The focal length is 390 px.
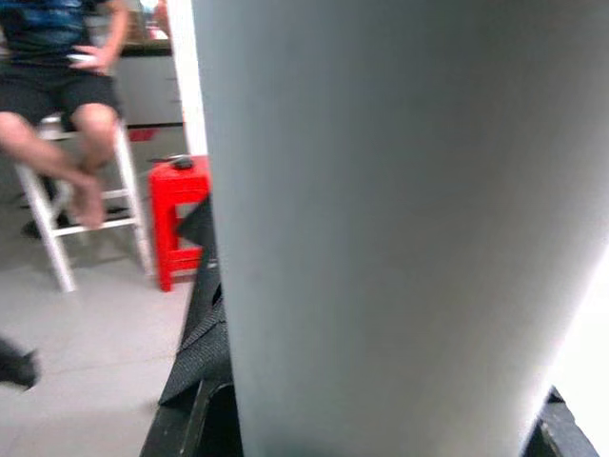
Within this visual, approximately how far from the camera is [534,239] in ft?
0.143

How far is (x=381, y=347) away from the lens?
0.049 m

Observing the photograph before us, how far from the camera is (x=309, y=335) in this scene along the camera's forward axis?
0.167 ft

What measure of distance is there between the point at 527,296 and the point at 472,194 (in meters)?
0.016

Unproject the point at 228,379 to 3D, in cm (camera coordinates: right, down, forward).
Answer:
(-1.3, 2.6, 6.5)

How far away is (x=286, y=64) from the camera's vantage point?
0.039 m

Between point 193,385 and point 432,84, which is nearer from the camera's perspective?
point 432,84

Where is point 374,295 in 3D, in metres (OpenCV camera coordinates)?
(0.008, 0.009, 0.046)

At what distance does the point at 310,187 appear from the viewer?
44mm

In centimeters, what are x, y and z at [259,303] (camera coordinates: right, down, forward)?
(-0.7, 1.1, 5.3)

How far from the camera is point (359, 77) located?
3.8cm

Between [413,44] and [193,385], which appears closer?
[413,44]

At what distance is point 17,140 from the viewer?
1056 millimetres

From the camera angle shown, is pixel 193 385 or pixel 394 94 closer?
pixel 394 94

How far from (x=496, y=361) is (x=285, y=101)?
4.3 cm

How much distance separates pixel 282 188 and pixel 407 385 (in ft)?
0.104

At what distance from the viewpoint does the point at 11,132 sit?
1.041 metres

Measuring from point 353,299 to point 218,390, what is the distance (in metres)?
0.032

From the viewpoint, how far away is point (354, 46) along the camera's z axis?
37 millimetres
